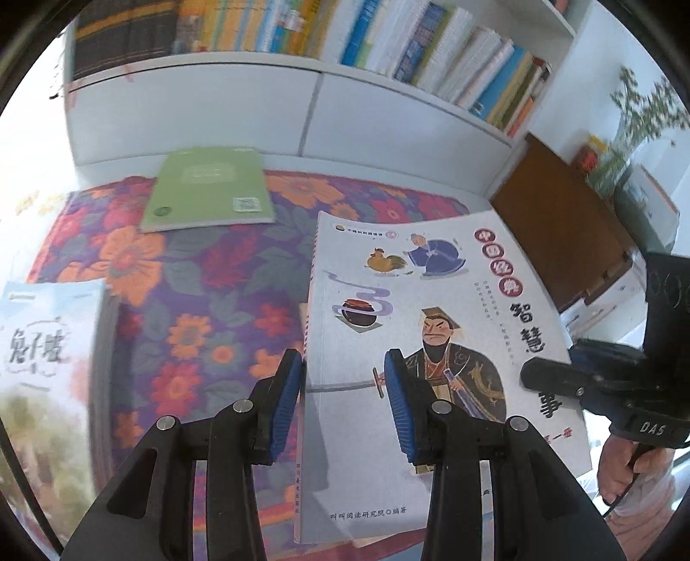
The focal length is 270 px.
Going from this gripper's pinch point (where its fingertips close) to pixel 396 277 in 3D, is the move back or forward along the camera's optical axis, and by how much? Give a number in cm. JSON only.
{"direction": "forward", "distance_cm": 4.5}

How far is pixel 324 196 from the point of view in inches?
14.70

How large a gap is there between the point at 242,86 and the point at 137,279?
33.5 centimetres

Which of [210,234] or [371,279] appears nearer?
[371,279]

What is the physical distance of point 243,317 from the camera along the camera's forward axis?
232mm

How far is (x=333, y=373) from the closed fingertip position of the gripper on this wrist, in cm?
0.9

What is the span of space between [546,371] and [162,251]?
345 mm

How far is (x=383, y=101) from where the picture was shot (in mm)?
388

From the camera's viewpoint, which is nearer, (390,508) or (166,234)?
(390,508)

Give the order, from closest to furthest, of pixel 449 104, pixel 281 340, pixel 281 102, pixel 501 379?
1. pixel 501 379
2. pixel 281 340
3. pixel 281 102
4. pixel 449 104

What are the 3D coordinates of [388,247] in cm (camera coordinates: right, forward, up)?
(3.5, 19.2, 3.0)

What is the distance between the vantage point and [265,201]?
0.322 metres

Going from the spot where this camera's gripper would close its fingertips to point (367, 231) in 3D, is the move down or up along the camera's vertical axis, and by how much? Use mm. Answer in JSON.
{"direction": "up", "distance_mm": 79}

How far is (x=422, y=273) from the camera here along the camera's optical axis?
0.589 ft

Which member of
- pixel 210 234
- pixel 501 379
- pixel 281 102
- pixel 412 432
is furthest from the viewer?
pixel 281 102

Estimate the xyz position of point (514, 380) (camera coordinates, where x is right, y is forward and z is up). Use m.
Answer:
(0.101, 0.124, -0.054)

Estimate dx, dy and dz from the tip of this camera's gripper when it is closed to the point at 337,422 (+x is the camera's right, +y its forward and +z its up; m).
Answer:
(-0.002, -0.015, -0.029)

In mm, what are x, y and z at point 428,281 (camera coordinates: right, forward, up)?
(60, 175, 5)

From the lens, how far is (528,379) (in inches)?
4.59

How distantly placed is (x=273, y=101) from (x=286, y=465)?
0.490 m

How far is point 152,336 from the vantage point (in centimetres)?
18.9

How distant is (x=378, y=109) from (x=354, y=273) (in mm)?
396

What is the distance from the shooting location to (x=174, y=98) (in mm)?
285

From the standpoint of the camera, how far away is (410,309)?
0.529ft

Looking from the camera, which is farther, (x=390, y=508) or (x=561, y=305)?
(x=561, y=305)

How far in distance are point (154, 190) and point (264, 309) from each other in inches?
9.54
